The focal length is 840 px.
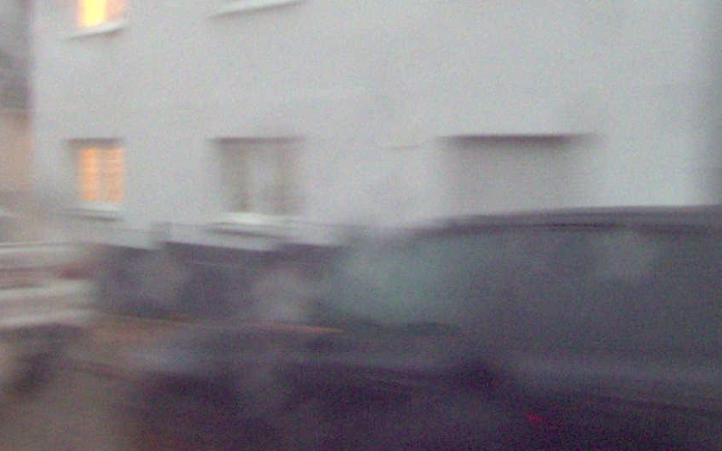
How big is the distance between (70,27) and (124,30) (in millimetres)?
1522

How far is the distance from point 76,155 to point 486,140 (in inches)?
278

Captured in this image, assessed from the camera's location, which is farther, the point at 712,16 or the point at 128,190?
the point at 128,190

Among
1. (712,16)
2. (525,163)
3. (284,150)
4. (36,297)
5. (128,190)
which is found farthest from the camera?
(128,190)

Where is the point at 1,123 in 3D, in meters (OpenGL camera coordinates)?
(-8.05, 2.24, -18.56)

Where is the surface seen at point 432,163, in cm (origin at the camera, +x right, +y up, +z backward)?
(68, 58, -803)

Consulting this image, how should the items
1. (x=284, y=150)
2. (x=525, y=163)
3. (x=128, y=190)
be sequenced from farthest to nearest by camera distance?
(x=128, y=190) > (x=284, y=150) > (x=525, y=163)

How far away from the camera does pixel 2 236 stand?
671 cm

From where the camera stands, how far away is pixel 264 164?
32.1 feet

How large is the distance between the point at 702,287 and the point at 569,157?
478cm

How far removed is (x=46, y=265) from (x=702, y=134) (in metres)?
5.33

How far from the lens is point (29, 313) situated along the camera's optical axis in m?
6.83

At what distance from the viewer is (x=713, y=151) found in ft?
21.0

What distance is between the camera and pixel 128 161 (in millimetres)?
11225

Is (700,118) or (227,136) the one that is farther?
(227,136)

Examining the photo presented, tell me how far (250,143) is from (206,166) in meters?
0.70

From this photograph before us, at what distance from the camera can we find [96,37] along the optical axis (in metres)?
11.6

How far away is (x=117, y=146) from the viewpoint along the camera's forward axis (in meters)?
11.7

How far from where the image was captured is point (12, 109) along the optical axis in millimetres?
18409

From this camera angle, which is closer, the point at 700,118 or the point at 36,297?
the point at 700,118

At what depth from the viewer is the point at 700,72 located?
21.0 feet

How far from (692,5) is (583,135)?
1326 mm

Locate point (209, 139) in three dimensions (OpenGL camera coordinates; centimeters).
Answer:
(-183, 102, -1011)
